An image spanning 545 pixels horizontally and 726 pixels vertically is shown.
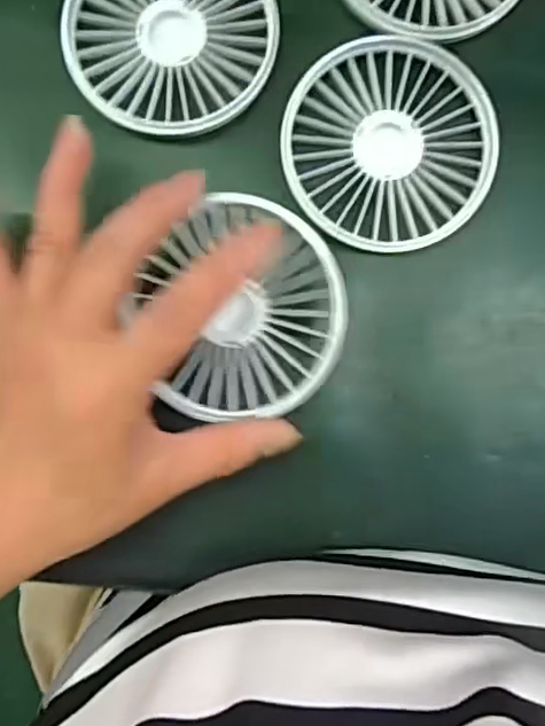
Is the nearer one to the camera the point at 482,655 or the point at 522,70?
the point at 482,655

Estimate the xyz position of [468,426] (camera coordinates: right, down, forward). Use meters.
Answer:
(0.083, 0.026, 0.307)

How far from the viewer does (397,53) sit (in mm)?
298

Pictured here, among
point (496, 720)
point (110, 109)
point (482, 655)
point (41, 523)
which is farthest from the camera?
point (110, 109)

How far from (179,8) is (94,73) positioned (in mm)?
46

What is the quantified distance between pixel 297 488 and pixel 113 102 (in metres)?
0.178

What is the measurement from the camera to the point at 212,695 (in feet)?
0.712

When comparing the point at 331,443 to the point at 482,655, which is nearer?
the point at 482,655

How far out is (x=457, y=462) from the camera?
307 millimetres

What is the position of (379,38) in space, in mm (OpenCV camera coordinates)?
(45, -138, 295)

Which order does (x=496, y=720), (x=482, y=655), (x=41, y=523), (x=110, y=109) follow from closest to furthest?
(x=496, y=720) < (x=482, y=655) < (x=41, y=523) < (x=110, y=109)

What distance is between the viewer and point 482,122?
0.984 ft

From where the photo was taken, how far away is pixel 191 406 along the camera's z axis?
0.946 feet

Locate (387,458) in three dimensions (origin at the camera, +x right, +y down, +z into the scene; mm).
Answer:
(48, 40, 307)

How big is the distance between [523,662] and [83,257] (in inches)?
7.61

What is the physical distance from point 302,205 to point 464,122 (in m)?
0.082

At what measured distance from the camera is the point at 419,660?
0.221m

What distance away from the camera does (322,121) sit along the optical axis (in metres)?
0.303

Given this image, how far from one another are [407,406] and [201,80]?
0.164 meters

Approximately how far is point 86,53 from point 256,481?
0.196m

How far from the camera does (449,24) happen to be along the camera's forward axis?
0.300 m

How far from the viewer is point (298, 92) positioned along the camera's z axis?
296mm

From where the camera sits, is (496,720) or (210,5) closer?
(496,720)
